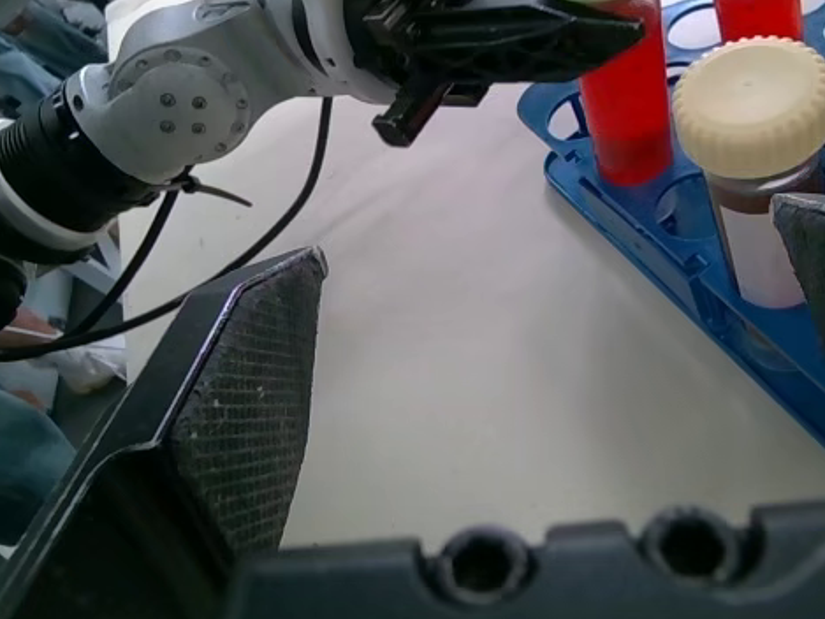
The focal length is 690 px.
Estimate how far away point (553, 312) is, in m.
0.272
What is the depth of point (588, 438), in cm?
23.4
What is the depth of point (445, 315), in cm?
28.7
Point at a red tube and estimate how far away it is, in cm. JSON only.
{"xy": [625, 94], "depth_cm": 21.6}
